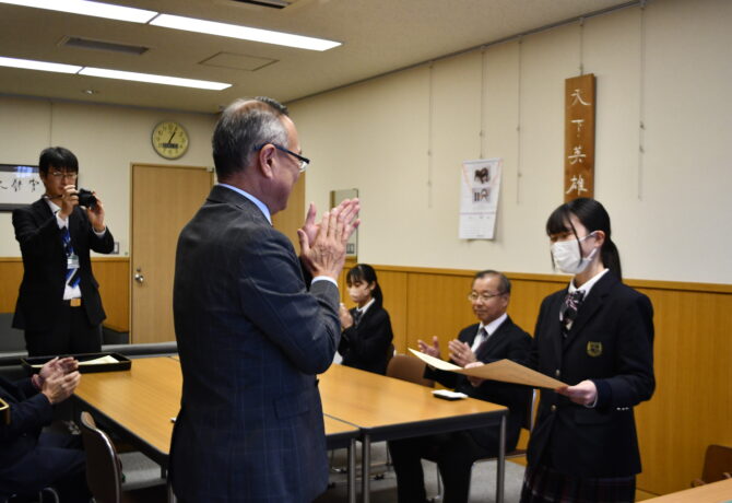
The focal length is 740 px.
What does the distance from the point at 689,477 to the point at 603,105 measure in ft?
7.39

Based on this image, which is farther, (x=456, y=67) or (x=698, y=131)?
(x=456, y=67)

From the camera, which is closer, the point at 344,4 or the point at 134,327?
the point at 344,4

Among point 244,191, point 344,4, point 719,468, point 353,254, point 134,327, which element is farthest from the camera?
point 134,327

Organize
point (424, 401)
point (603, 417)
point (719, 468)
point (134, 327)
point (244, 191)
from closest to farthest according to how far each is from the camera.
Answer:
1. point (244, 191)
2. point (603, 417)
3. point (424, 401)
4. point (719, 468)
5. point (134, 327)

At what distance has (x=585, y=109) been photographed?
4.70 m

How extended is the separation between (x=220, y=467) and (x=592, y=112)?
3.81 m

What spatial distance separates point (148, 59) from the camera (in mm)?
6070

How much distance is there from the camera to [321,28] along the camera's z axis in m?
5.09

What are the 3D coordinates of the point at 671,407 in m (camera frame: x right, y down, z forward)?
(1.73, 0.88, 4.20)

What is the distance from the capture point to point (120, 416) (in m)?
2.91

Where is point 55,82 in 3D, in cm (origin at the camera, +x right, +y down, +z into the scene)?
(-298, -162, 708)

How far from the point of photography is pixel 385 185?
658 centimetres

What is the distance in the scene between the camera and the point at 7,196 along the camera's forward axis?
774 cm

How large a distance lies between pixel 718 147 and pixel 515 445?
1.97 m

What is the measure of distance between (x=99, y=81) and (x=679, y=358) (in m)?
5.61

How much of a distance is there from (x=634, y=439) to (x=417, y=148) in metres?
4.07

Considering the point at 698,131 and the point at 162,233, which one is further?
the point at 162,233

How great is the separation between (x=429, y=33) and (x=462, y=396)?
2.90 m

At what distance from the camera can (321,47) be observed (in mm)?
5582

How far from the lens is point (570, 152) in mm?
4785

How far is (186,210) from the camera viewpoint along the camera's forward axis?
8.80 meters

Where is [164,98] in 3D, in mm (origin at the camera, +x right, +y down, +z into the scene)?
(-2157, -1631, 7910)
